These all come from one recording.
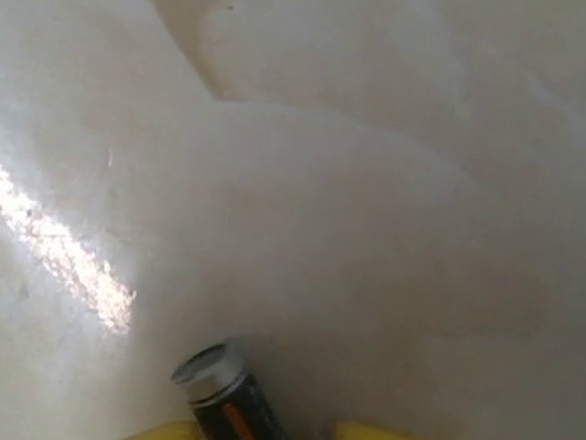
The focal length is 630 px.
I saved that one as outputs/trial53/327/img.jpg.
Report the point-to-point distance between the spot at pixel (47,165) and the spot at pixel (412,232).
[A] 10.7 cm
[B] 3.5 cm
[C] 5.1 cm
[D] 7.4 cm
C
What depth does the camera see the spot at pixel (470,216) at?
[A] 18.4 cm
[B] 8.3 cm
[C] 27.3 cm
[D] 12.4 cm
B
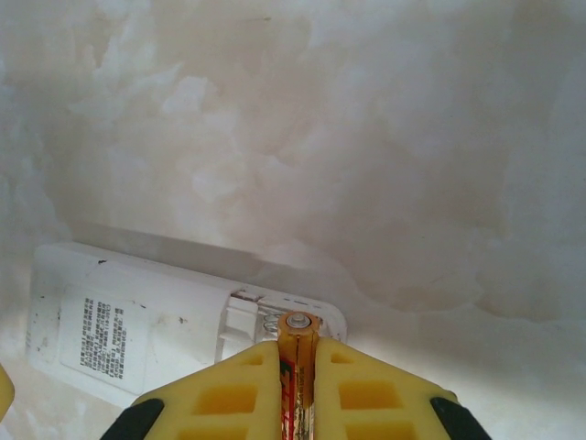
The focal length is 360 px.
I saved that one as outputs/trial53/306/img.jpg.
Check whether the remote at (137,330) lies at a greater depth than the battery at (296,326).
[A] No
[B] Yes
B
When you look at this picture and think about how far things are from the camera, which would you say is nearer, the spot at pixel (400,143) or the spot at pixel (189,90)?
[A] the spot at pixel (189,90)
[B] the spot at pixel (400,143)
B
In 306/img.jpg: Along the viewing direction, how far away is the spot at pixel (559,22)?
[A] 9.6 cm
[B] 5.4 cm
A
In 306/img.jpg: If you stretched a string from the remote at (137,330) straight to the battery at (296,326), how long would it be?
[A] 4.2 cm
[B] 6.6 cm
B
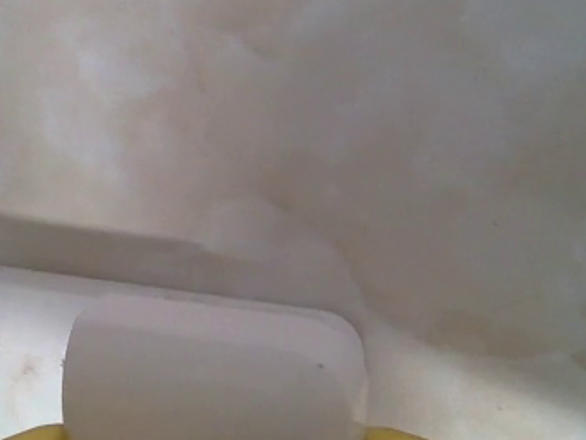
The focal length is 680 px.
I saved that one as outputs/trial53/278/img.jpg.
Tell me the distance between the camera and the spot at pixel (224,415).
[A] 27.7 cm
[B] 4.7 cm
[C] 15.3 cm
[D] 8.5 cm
D
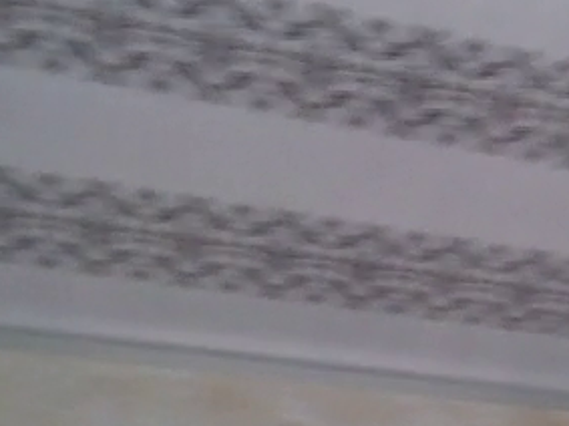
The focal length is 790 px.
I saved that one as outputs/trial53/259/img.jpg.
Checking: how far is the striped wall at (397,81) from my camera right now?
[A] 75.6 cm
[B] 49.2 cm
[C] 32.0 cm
B
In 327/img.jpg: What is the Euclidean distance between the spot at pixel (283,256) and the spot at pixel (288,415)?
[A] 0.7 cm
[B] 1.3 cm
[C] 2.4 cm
C
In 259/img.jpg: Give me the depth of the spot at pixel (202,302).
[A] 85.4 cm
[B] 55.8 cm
B
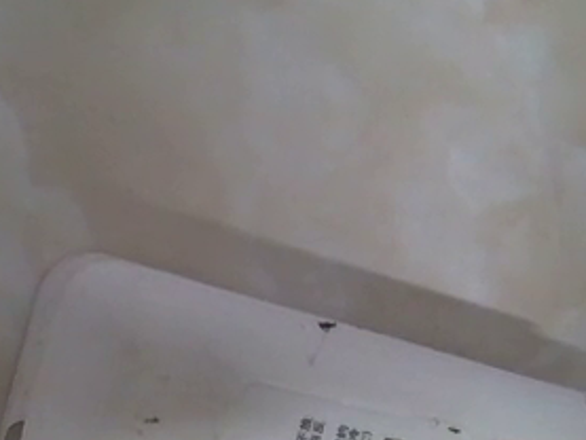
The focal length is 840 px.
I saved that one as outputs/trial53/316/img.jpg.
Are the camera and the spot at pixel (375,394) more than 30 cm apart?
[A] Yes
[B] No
B
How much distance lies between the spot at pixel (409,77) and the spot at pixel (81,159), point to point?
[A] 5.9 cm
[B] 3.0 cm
A
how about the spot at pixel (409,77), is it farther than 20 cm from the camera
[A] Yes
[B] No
B
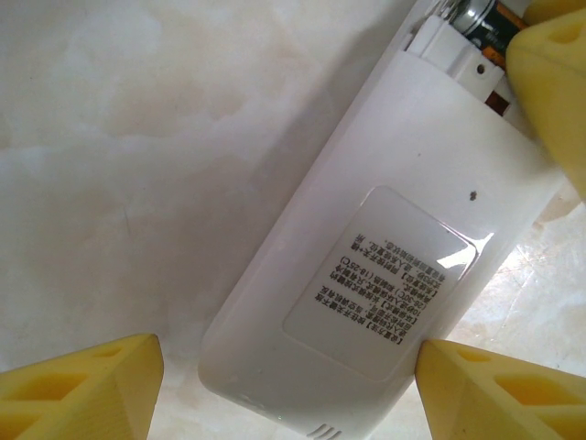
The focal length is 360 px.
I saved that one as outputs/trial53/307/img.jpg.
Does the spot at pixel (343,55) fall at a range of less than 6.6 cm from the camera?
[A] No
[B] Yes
A
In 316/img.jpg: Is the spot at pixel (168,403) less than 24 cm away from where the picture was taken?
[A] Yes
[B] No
A
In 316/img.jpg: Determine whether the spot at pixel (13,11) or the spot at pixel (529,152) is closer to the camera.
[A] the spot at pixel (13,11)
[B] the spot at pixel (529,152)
A
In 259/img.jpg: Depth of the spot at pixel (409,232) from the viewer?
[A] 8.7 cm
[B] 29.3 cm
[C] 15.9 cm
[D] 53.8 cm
D
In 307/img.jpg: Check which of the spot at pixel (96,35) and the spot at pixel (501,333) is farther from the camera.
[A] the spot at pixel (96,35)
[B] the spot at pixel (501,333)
B
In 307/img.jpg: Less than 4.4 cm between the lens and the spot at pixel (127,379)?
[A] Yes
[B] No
B
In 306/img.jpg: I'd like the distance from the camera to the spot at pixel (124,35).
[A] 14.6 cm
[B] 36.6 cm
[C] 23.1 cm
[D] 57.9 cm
A
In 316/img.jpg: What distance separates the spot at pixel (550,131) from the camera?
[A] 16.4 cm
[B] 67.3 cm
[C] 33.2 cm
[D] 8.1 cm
A
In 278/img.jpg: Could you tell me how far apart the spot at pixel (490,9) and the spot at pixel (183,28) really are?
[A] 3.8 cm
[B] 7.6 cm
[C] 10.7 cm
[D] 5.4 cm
D
